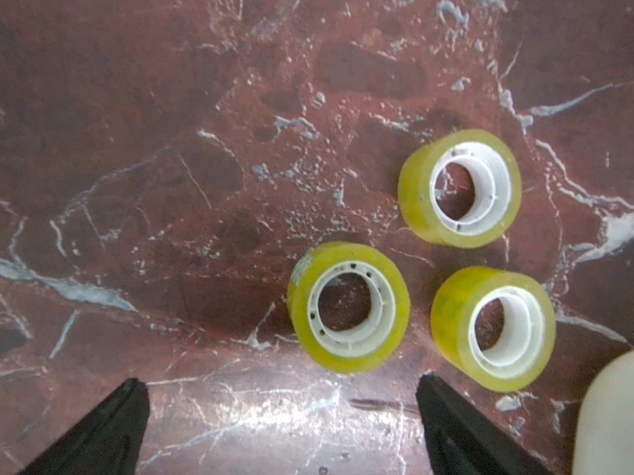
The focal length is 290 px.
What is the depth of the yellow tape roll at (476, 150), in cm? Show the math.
Real size: about 4.4 cm
Edges: (438, 141), (484, 244)
Size in pixels = sqrt((484 - 438)^2 + (244 - 141)^2) = 113 px
Depth = focal length * real size / size in pixels = 290 * 4.4 / 113 = 11.3 cm
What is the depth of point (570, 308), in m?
0.141
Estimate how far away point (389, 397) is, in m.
0.134
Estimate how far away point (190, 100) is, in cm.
12.3
